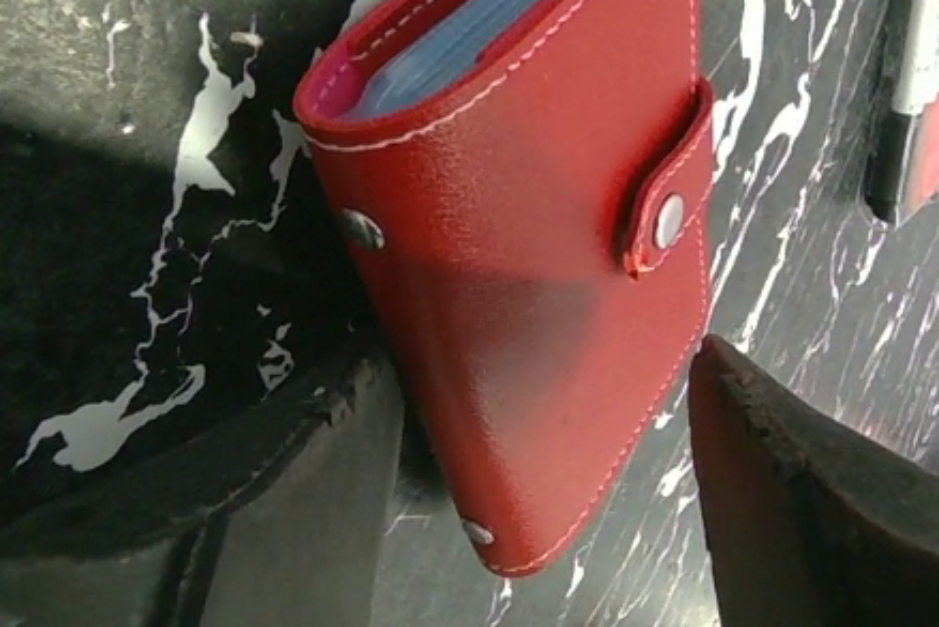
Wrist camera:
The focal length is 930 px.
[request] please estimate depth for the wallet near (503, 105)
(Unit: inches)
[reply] 4.4
